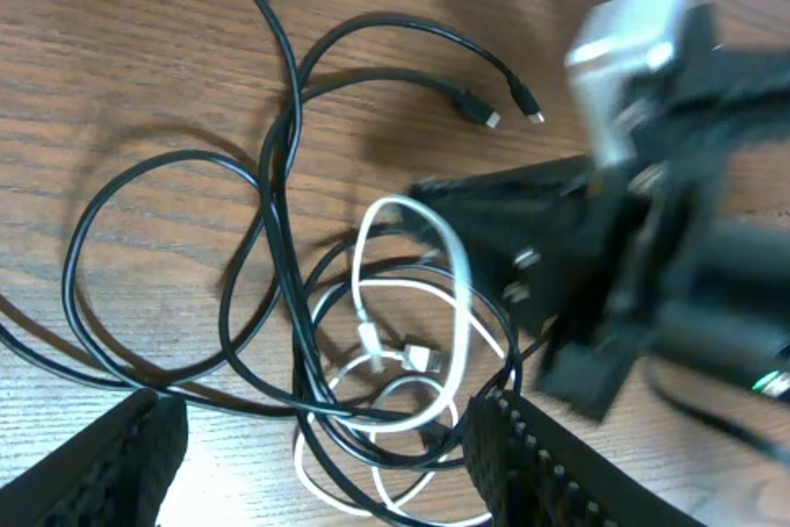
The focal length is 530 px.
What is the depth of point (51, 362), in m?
0.231
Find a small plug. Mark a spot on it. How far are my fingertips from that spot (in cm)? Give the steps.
Where the fingertips would meet: pixel (322, 421), depth ≈ 9.5 cm
Small plug: pixel (478, 110), depth ≈ 29.8 cm
Forward = object depth - fingertip depth = 29.8 - 9.5 = 20.3 cm
Right of the fingertips ≈ 8.5 cm
Down from the fingertips ≈ -10.3 cm
Distance = sqrt(forward^2 + right^2 + down^2) = sqrt(20.3^2 + 8.5^2 + (-10.3)^2) = 24.3 cm
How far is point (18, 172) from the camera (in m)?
0.220
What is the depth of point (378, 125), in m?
0.283
